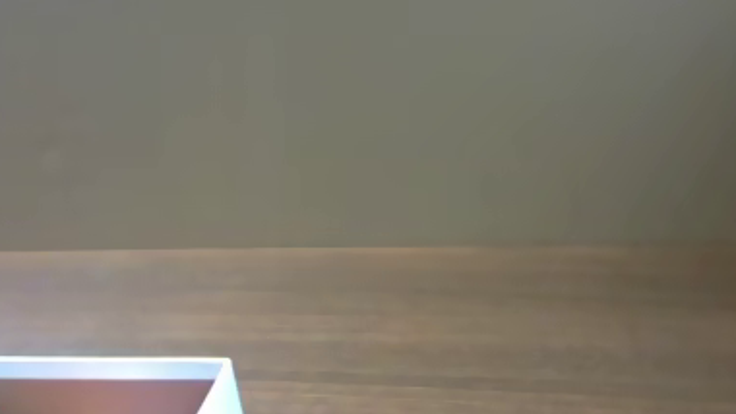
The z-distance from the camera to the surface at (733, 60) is 53.0 centimeters.
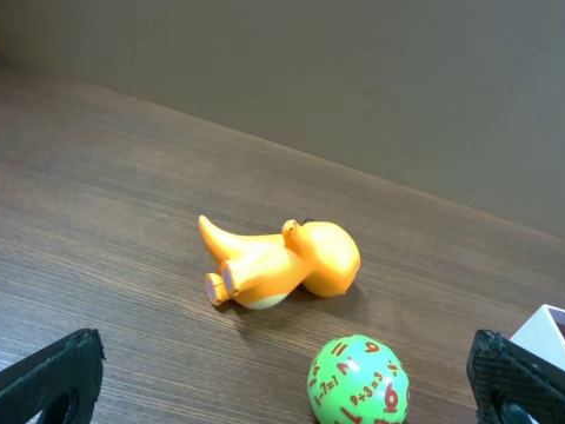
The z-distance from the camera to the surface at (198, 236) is 38.8 centimeters.
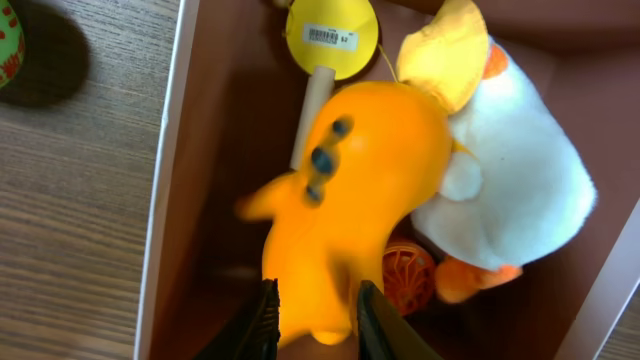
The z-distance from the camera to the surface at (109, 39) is 17.7 centimeters.
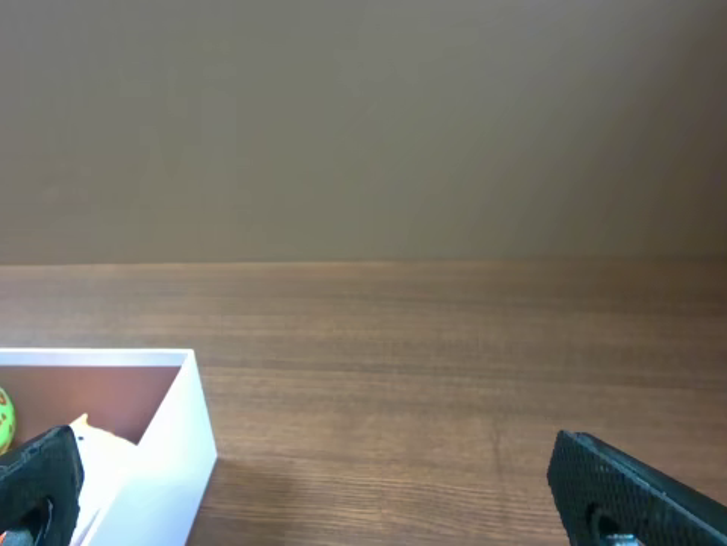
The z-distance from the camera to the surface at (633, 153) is 56.9 centimeters.
